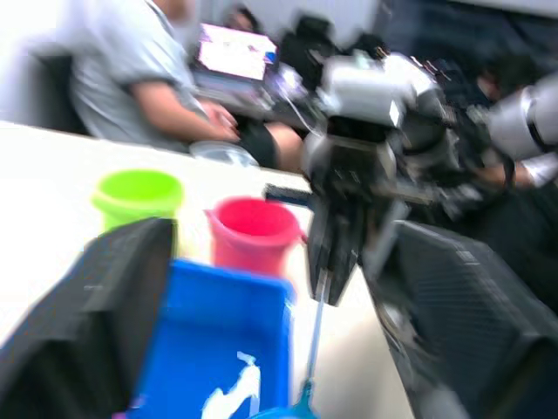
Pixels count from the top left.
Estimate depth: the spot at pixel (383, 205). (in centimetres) 21.9
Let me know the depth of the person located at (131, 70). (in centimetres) 87.6
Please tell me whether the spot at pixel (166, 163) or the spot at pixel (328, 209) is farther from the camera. spot at pixel (166, 163)
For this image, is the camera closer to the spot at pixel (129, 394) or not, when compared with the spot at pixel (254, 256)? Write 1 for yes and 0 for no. 1
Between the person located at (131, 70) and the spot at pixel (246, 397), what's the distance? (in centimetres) 85.0
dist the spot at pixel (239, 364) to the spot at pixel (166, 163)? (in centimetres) 55.5
